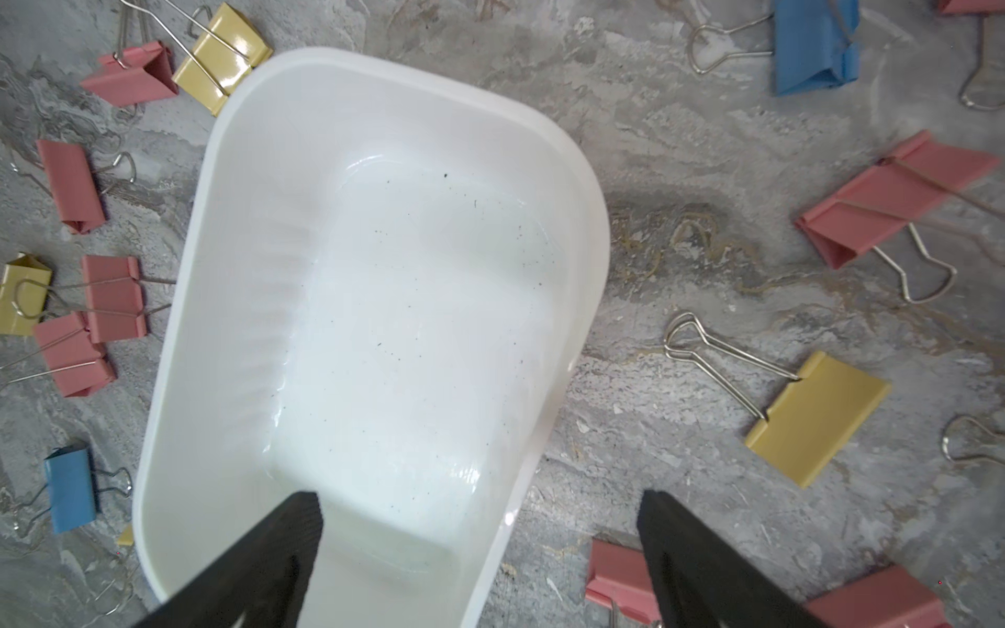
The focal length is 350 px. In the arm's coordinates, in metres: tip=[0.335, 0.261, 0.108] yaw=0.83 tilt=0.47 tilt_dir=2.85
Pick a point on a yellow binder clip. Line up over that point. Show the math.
Yellow binder clip: at (832, 395)
Going straight down, the gripper lands at: (522, 404)
Offset right in the picture ≈ 0.133 m
Offset up in the picture ≈ 0.016 m
Picture right, in the arm's axes = (cos(yaw), sin(yaw)) = (cos(0.83), sin(0.83)) = (0.675, 0.738)
Picture up, in the arm's axes = (-sin(yaw), cos(yaw)) = (-0.738, 0.675)
Move = offset right × picture right + offset up × picture up = 0.133 × (0.675, 0.738) + 0.016 × (-0.738, 0.675) = (0.078, 0.109) m
Goal = tip + move = (0.335, 0.261) + (0.078, 0.109) = (0.413, 0.370) m
Distance to move = √(0.078² + 0.109²) = 0.134 m
Already lined up (within 0.02 m)? 0.134 ≥ 0.02, so no
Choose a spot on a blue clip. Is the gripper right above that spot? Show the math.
Blue clip: at (814, 24)
Going straight down, the gripper lands at: (522, 404)
Offset right in the picture ≈ 0.119 m
Offset up in the picture ≈ 0.159 m
Picture right, in the arm's axes = (cos(yaw), sin(yaw)) = (cos(0.83), sin(0.83)) = (0.675, 0.738)
Picture up, in the arm's axes = (-sin(yaw), cos(yaw)) = (-0.738, 0.675)
Move = offset right × picture right + offset up × picture up = 0.119 × (0.675, 0.738) + 0.159 × (-0.738, 0.675) = (-0.037, 0.195) m
Goal = tip + move = (0.335, 0.261) + (-0.037, 0.195) = (0.298, 0.456) m
Distance to move = √((-0.037)² + 0.195²) = 0.198 m
Lined up (within 0.02 m)? 0.198 ≥ 0.02, so no
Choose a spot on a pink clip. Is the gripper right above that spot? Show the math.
Pink clip: at (134, 83)
Going straight down, the gripper lands at: (522, 404)
Offset right in the picture ≈ -0.241 m
Offset up in the picture ≈ 0.174 m
Picture right, in the arm's axes = (cos(yaw), sin(yaw)) = (cos(0.83), sin(0.83)) = (0.675, 0.738)
Picture up, in the arm's axes = (-sin(yaw), cos(yaw)) = (-0.738, 0.675)
Move = offset right × picture right + offset up × picture up = -0.241 × (0.675, 0.738) + 0.174 × (-0.738, 0.675) = (-0.291, -0.060) m
Goal = tip + move = (0.335, 0.261) + (-0.291, -0.060) = (0.044, 0.201) m
Distance to move = √((-0.291)² + (-0.060)²) = 0.297 m
Lined up (within 0.02 m)? 0.297 ≥ 0.02, so no
